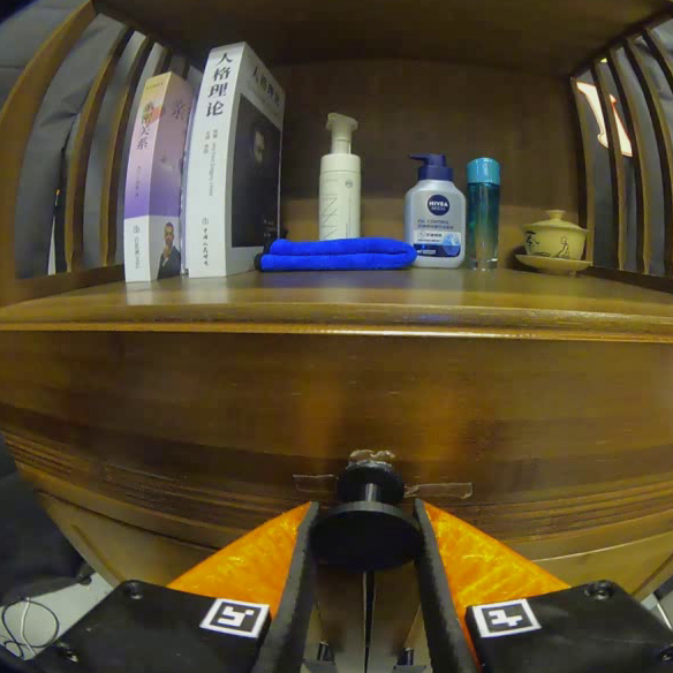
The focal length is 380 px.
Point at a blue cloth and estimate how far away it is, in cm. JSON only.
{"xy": [362, 252], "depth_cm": 31.5}
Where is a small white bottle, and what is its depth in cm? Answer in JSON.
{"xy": [435, 197], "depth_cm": 33.8}
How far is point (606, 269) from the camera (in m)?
0.384
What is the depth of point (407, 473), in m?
0.155
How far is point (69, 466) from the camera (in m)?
0.171
